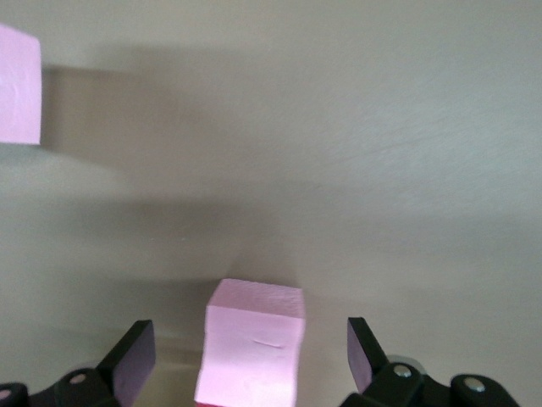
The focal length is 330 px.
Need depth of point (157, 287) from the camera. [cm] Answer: Roughly 25.3 centimeters
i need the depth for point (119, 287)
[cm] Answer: Roughly 25.4 centimeters
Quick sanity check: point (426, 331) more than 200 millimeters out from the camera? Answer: Yep
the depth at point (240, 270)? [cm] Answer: Roughly 25.0 centimeters
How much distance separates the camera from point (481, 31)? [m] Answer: Roughly 0.234 meters
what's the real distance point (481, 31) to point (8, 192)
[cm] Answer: Roughly 37.6 centimeters
